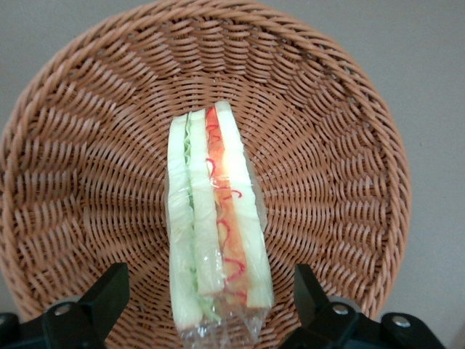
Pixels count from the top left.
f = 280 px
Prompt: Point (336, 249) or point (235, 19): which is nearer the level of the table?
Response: Point (336, 249)

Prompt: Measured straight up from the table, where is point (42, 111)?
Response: Around 0.048 m

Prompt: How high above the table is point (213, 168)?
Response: Around 0.092 m

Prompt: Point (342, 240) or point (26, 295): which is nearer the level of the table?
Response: Point (342, 240)

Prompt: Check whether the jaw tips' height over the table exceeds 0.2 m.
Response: No

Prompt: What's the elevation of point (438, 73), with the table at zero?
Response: Around 0.000 m

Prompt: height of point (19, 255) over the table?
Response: Around 0.049 m

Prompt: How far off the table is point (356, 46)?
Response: Around 0.000 m

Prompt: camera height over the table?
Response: Around 0.252 m

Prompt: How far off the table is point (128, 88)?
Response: Around 0.020 m

